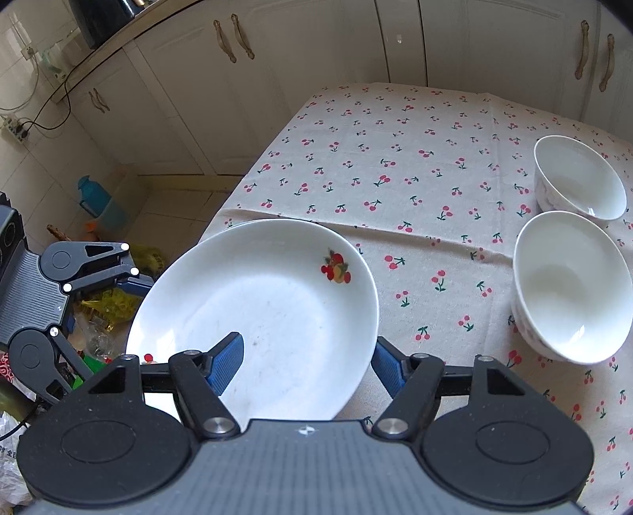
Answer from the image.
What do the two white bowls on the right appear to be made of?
The bowls appear to be made of glazed ceramic or a similar glossy material.

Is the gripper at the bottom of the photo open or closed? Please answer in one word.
Open

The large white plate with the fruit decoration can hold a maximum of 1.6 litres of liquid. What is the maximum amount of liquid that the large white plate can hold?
1.6 litres

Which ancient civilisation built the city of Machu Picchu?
Machu Picchu was built by the Inca civilisation.

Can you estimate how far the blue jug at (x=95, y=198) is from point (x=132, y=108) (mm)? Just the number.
547

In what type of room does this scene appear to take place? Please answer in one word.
Kitchen

